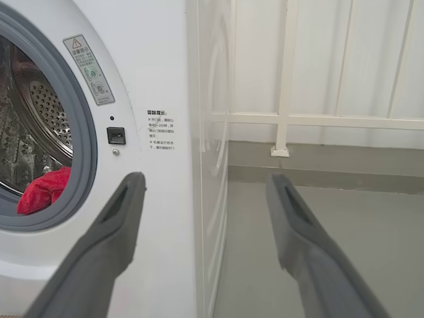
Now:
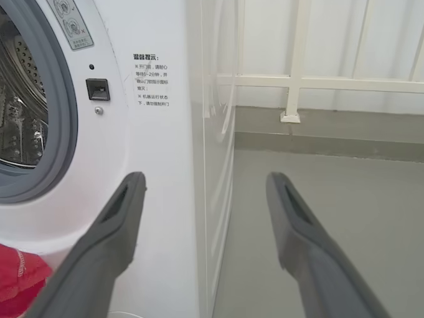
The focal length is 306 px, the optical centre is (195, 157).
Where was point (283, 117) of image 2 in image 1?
[273, 151]
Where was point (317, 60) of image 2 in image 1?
[303, 99]
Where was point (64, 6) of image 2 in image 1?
[93, 72]
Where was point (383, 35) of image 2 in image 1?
[362, 77]
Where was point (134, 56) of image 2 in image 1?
[147, 112]
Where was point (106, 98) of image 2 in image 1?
[122, 142]
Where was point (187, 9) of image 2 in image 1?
[189, 77]
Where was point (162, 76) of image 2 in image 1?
[169, 127]
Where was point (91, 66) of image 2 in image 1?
[112, 117]
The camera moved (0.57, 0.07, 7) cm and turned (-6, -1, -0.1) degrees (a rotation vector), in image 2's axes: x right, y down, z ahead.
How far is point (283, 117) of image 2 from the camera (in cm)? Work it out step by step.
Same point in image 1: (273, 151)
Lens distortion: small
Without the rotation = (273, 151) rotated by (6, 1, 0.1) degrees = (279, 119)
Shift in x = 279 − 283 = -4 px, too small to triangulate
Estimated depth ≈ 119.0 cm
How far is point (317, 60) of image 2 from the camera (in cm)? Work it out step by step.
Same point in image 1: (303, 99)
Lens distortion: small
Without the rotation = (303, 99) rotated by (6, 1, 0.1) degrees = (312, 65)
Shift in x = 312 − 317 = -5 px, too small to triangulate
Estimated depth ≈ 121.3 cm
